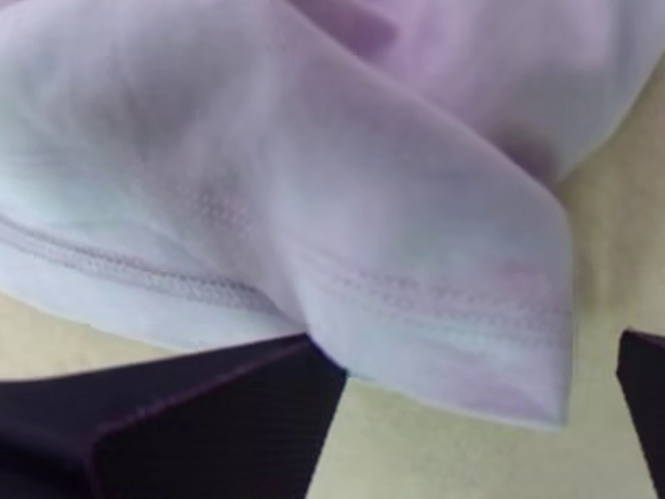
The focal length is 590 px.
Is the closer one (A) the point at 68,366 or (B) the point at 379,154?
(B) the point at 379,154

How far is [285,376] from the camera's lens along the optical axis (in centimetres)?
8.5

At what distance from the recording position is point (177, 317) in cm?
11.7

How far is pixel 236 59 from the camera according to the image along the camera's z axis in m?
0.09

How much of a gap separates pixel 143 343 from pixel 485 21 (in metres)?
0.10

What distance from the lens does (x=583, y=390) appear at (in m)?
0.12

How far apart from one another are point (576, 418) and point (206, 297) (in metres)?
0.09

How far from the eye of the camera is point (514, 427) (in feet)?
0.41

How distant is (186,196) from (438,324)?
0.163 feet

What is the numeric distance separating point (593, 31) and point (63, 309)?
0.438ft

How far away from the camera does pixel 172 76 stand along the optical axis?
95 mm

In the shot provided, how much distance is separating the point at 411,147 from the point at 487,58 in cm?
2.8

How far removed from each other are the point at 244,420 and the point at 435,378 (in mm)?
37

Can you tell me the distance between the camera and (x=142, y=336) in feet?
0.41

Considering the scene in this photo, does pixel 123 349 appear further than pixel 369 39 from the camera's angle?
Yes

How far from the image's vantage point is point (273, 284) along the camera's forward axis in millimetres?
105

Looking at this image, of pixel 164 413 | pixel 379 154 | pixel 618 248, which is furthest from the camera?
pixel 618 248

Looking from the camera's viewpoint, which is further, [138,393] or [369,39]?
[369,39]

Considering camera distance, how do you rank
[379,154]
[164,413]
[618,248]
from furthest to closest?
[618,248], [379,154], [164,413]

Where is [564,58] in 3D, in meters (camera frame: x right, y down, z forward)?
(0.044, -0.038, 0.103)

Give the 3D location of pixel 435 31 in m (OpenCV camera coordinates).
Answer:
(0.018, -0.042, 0.104)

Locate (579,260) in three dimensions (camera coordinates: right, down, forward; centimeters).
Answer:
(5.2, 0.3, 11.6)

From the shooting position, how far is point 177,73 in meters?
0.09
